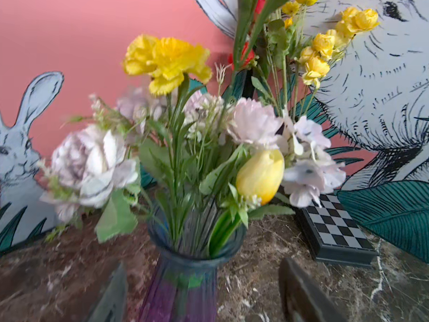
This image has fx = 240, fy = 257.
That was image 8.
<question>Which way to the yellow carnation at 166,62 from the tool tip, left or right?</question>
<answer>Left.</answer>
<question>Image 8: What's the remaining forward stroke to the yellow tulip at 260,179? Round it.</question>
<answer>About 8 centimeters.</answer>
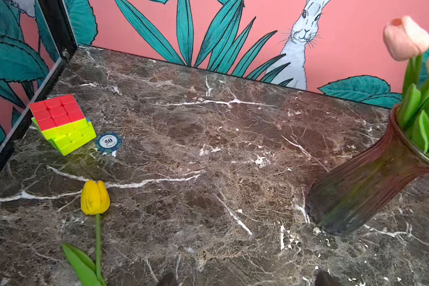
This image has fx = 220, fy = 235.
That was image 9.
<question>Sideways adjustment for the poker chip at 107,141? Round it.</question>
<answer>Left by 23 centimeters.</answer>
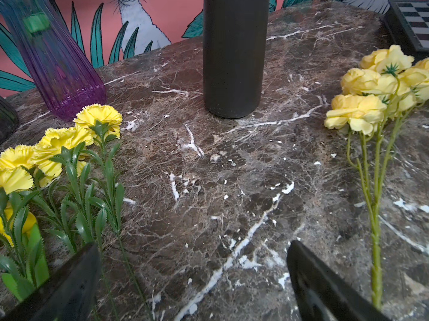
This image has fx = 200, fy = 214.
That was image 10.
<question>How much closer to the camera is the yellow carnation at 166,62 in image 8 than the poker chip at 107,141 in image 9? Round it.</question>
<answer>21 centimeters.</answer>
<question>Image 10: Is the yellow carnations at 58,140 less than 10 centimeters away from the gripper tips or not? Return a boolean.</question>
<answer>False</answer>
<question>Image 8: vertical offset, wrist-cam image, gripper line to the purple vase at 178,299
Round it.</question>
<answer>Down by 17 centimeters.</answer>
